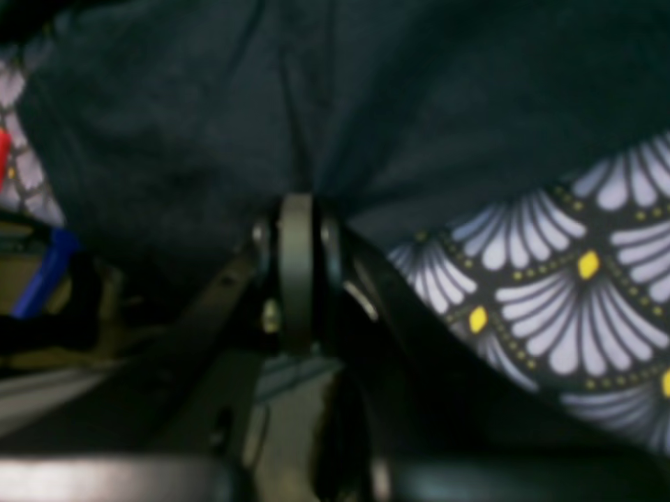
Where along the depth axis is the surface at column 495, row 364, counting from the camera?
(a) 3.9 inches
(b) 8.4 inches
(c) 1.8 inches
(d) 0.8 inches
a
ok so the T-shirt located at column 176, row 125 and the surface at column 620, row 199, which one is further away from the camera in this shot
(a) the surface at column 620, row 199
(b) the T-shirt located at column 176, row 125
b
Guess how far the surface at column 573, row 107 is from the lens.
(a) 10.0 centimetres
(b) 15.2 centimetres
a
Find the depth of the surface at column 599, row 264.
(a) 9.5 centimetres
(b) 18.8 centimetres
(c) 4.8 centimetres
a
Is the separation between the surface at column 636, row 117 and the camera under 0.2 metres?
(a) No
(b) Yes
b
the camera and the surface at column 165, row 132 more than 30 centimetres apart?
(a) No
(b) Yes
a
